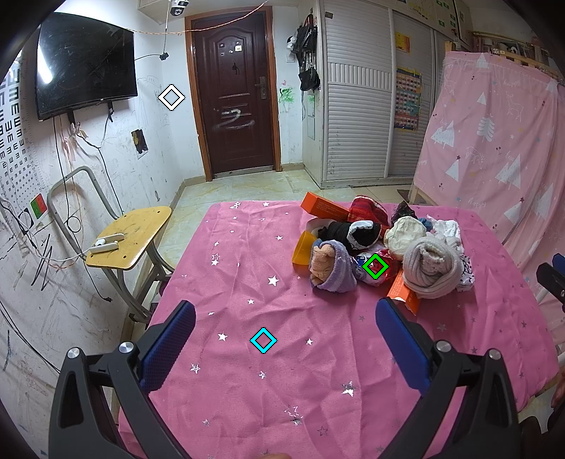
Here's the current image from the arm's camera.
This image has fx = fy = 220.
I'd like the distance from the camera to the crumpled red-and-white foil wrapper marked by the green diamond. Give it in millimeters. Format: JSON {"value_mm": 222}
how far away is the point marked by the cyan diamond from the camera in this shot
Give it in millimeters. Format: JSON {"value_mm": 190}
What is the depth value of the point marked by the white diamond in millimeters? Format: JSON {"value_mm": 1692}
